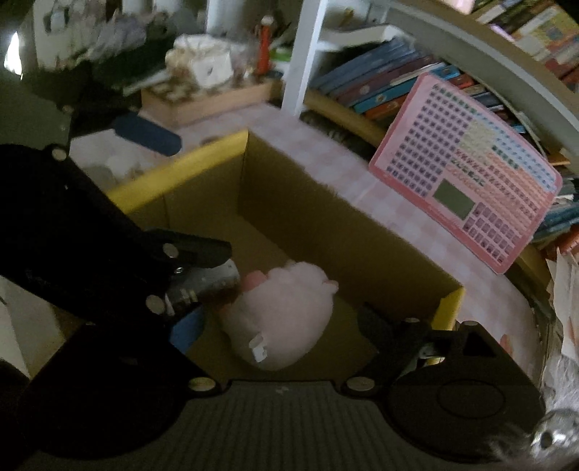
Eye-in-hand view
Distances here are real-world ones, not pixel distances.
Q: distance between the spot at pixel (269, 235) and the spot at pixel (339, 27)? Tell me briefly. About 20.5 in apart.
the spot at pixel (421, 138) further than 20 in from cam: No.
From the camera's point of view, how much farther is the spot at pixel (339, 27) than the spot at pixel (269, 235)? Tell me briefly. The spot at pixel (339, 27) is 5.8 in farther back.
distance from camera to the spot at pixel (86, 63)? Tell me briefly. 19.9 in or so.
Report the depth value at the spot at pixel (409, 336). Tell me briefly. Estimated at 3.1 in.
